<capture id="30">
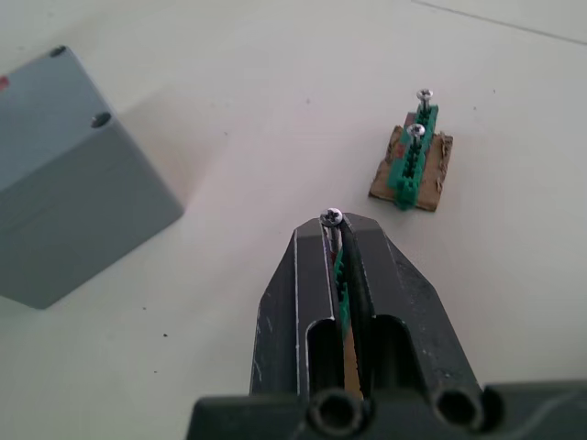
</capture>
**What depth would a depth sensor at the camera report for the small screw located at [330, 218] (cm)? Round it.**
The camera is 10 cm from the small screw located at [330, 218].

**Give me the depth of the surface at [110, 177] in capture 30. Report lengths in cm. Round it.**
Approximately 13 cm.

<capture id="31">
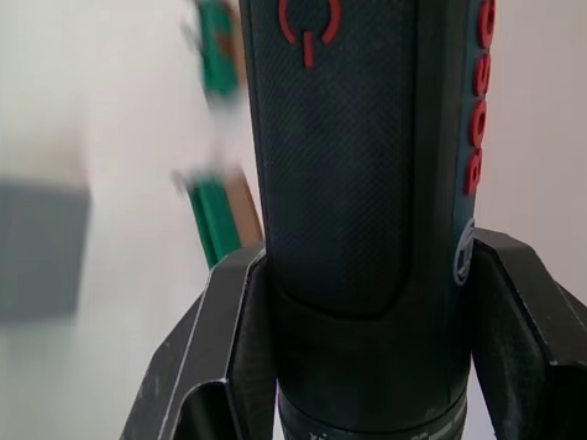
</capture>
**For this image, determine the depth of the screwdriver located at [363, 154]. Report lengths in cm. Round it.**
The depth is 6 cm.

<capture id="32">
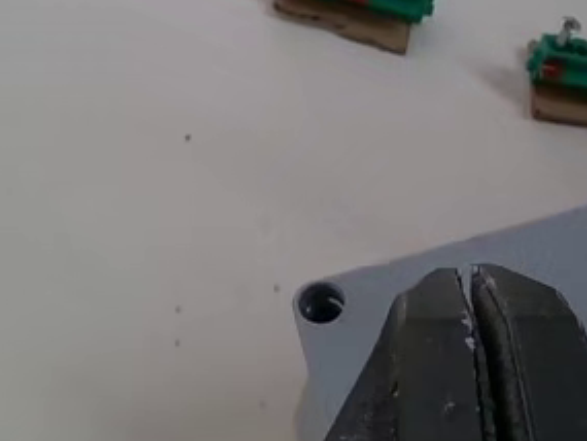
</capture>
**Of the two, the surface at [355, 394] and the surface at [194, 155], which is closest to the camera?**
That would be the surface at [355, 394].

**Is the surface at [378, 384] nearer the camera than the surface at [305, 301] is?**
yep

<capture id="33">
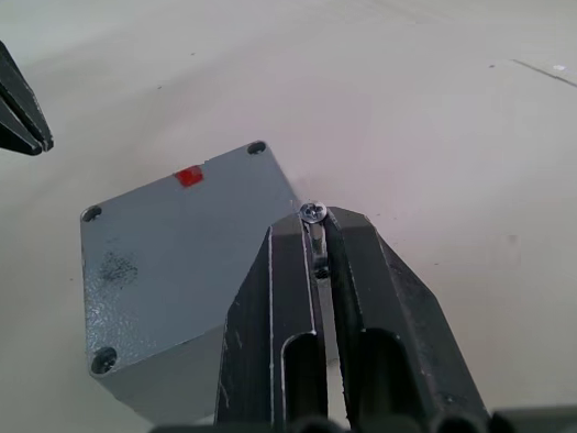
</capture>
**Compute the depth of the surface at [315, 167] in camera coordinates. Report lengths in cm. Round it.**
The surface at [315, 167] sits about 23 cm away.

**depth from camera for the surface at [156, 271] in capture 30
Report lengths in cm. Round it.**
14 cm, roughly.

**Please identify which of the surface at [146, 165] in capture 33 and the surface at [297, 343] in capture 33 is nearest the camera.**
It looks like the surface at [297, 343] in capture 33 is nearer.

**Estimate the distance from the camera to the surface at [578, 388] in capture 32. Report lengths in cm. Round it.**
Around 7 cm.

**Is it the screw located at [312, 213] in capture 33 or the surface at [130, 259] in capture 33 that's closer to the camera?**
The screw located at [312, 213] in capture 33 is closest.

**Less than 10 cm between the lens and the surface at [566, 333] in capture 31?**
yep

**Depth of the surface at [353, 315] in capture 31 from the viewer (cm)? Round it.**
Its depth is about 7 cm.

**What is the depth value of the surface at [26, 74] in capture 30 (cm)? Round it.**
Looks like 14 cm.

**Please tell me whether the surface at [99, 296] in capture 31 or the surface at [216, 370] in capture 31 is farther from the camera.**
It would be the surface at [99, 296] in capture 31.

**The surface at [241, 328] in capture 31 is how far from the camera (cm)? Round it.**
Estimated at 7 cm.

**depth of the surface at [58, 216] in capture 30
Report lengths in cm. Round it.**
Its depth is about 12 cm.

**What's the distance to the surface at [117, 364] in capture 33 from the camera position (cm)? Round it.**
Roughly 11 cm from the viewpoint.

